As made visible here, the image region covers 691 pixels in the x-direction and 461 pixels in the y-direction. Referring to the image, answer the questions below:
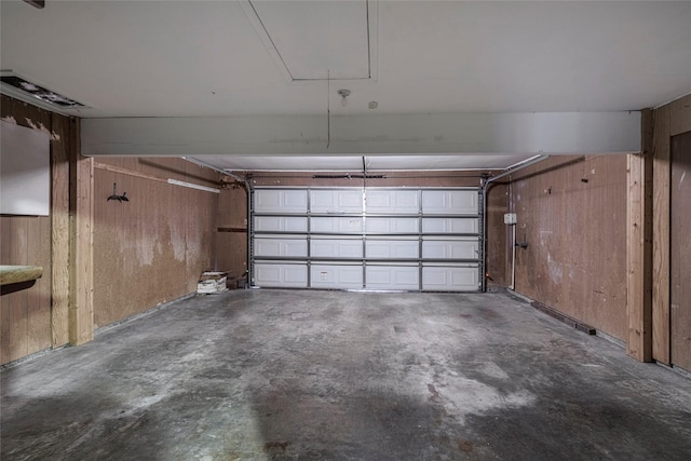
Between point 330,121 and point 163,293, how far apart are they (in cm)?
383

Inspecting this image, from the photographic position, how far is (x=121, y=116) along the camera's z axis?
125 inches

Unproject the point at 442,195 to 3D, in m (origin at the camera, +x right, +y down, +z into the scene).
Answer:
(1.96, -0.70, 6.29)

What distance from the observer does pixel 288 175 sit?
6496 mm

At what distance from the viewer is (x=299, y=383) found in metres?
2.47

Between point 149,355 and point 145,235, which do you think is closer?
point 149,355

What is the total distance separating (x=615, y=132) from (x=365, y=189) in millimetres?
4074

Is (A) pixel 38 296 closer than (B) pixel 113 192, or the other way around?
(A) pixel 38 296

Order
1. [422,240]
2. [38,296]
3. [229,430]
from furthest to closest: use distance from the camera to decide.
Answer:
[422,240], [38,296], [229,430]

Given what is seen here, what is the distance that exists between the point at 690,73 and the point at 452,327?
3.11m

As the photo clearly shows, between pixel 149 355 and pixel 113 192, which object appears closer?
pixel 149 355

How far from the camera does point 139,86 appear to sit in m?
2.48

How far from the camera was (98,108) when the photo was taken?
9.66 feet

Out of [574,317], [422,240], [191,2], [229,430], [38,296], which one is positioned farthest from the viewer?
[422,240]

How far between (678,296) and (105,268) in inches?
230

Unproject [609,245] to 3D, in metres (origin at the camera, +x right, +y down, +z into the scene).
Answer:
(2.98, 0.17, 3.50)

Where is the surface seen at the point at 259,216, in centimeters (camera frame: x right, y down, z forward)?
(-181, -30, 655)

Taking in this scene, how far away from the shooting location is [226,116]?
317 cm

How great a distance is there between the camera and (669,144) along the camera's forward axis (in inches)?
107

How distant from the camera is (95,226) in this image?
11.9 feet

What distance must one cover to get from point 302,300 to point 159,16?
451cm

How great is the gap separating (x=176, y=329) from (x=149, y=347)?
58 centimetres

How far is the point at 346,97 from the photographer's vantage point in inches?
105
